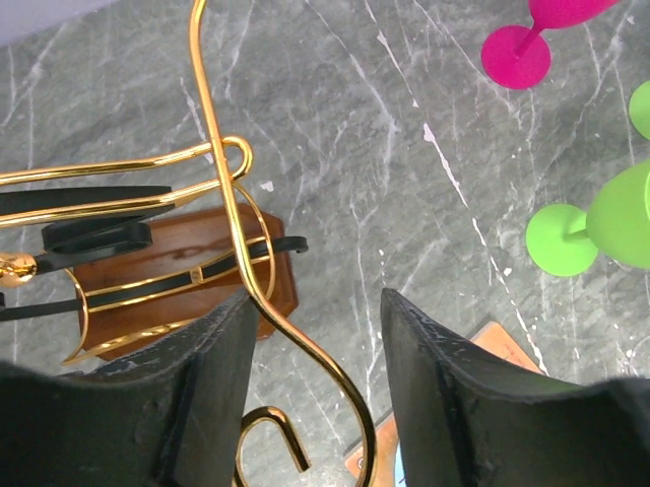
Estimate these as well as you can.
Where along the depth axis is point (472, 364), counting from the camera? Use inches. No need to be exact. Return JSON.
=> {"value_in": 3}
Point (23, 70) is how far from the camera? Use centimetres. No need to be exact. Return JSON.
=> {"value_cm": 44}
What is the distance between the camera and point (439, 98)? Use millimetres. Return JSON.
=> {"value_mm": 425}
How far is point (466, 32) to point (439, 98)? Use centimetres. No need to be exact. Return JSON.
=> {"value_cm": 8}
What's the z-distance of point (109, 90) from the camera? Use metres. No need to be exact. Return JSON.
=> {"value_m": 0.43}
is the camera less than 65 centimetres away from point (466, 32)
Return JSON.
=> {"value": true}
